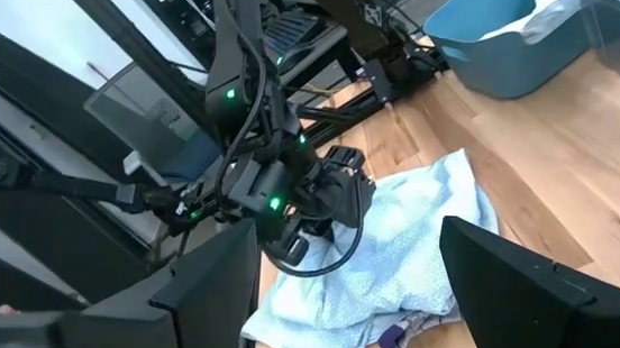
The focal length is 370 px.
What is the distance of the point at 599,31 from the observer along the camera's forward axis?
426mm

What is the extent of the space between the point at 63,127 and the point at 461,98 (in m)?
2.532

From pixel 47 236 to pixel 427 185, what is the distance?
106.50 inches

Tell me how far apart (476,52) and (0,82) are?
2816 millimetres

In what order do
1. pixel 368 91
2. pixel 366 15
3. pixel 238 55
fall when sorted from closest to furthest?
pixel 238 55
pixel 366 15
pixel 368 91

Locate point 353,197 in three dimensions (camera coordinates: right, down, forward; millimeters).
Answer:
(53, 28, 442)

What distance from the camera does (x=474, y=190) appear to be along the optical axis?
0.422 m

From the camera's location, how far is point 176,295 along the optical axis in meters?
0.062

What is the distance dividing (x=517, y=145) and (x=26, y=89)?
2.887 m

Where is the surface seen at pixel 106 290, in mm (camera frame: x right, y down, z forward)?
(-1452, 828, 2625)

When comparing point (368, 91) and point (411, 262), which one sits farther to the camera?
point (368, 91)

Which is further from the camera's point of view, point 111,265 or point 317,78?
point 111,265

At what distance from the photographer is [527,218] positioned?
0.389 m

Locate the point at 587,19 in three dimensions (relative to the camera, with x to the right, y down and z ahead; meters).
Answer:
(0.350, -0.194, 0.439)

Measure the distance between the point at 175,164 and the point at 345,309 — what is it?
2431mm

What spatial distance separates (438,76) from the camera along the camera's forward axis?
2.236ft

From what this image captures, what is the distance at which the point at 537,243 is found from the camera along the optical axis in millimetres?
365

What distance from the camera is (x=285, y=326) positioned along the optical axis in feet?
1.481

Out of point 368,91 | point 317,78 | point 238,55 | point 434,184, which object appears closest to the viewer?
point 238,55

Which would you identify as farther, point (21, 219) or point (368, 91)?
point (21, 219)

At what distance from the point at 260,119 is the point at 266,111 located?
0.41 inches

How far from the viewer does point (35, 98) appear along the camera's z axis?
235.0cm

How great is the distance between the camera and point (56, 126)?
7.612ft
